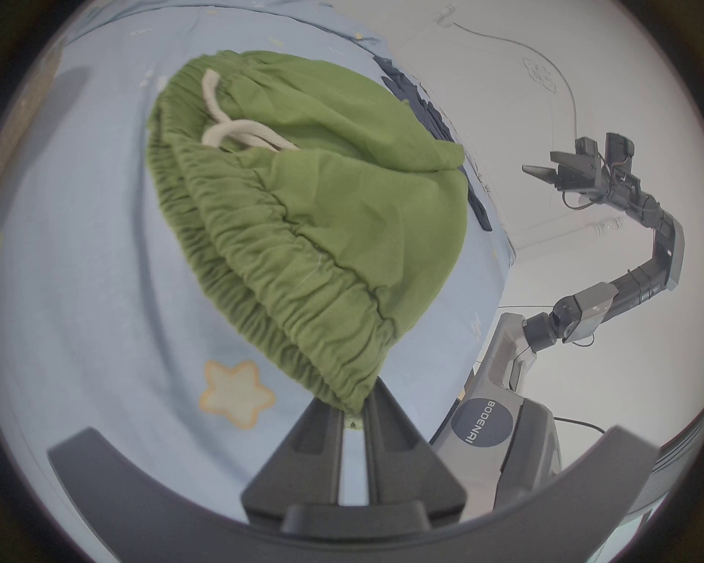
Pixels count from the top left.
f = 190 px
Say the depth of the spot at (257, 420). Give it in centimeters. About 7.7 cm.
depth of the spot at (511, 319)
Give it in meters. About 0.376 m.
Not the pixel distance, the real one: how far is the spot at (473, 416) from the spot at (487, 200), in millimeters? About 770 mm.
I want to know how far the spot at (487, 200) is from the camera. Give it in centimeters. About 62.8 cm.
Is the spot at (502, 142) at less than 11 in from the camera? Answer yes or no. No.
